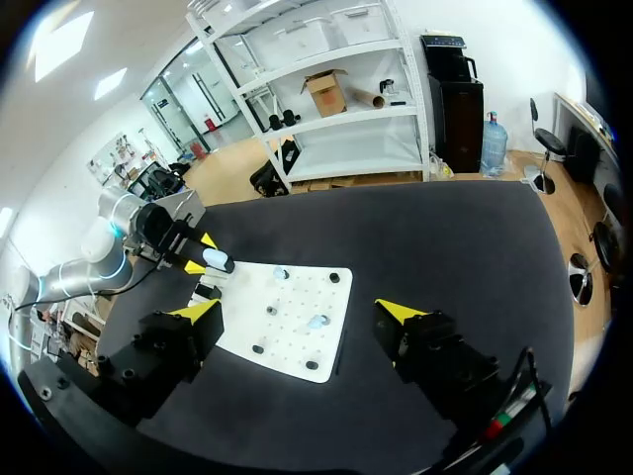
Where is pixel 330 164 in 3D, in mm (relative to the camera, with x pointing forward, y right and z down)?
(1610, 214, -528)

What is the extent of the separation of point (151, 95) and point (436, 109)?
507.8 centimetres

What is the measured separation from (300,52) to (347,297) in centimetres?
170.7

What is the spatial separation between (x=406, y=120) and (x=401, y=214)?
1.604 m

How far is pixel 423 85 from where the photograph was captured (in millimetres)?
1108

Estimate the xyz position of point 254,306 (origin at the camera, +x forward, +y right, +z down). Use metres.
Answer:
(0.303, -0.076, 0.117)

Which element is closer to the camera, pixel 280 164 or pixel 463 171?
pixel 463 171

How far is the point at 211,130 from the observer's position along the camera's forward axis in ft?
12.562

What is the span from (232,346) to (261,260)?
0.160m

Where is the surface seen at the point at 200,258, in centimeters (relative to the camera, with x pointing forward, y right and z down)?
(44.6, -24.3, 6.6)

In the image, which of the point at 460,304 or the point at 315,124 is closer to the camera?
the point at 460,304

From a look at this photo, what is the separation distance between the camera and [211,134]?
3.909 metres

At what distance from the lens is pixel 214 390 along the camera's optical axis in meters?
0.226

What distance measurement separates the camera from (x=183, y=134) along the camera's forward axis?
350.7 cm

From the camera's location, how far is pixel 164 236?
33.7cm

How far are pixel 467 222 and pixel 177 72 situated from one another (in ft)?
15.387

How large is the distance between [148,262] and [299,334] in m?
0.590

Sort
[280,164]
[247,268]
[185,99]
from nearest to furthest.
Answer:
[247,268], [280,164], [185,99]

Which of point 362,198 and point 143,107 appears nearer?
point 362,198

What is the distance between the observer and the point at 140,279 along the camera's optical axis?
0.485 metres

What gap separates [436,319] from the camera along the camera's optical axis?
0.240 ft

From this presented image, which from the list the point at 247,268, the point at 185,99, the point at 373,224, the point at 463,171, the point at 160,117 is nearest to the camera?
the point at 373,224

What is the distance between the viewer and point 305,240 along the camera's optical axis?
36.0 cm
